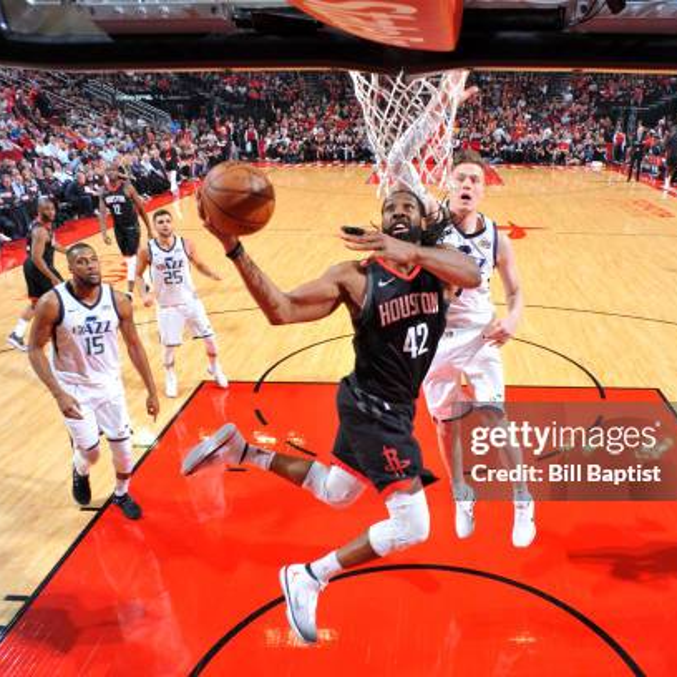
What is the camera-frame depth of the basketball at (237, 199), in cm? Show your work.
Edges: (198, 197), (275, 197)
True span across the line of sight ≈ 30.7 cm
Apparent span = 275 - 198 = 77 px
Focal length ≈ 640 px
Distance = focal length × true span / apparent span = 640 × 30.7 / 77 = 255.2 cm
